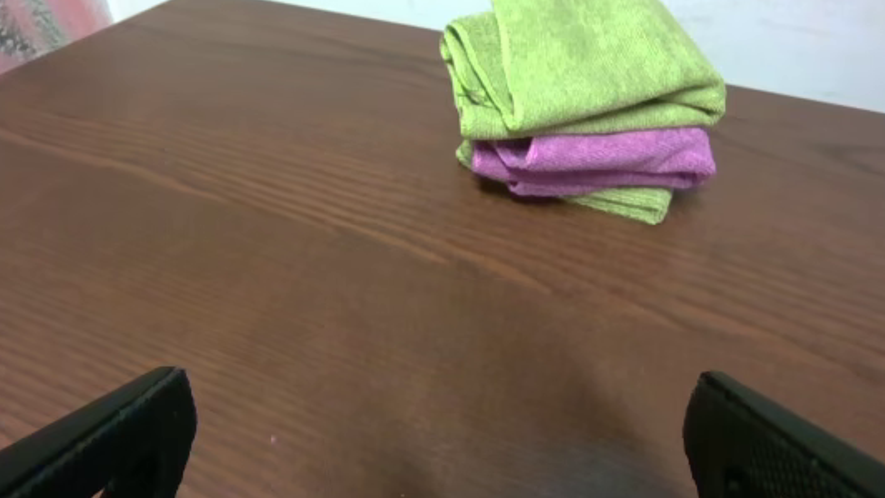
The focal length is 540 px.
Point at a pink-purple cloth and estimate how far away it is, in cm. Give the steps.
Location: (566, 164)
Edges: (475, 170), (710, 157)
Size in pixels = √((710 - 475)² + (170 - 157)²) = 235 px
Actual size ≈ 14.6 cm
Depth = focal length × actual size / size in pixels = 540 × 14.6 / 235 = 33.5 cm
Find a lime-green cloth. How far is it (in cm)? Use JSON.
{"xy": [639, 204], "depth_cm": 36.1}
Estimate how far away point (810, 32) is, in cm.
52.9
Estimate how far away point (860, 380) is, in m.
0.280
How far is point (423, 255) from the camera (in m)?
0.337
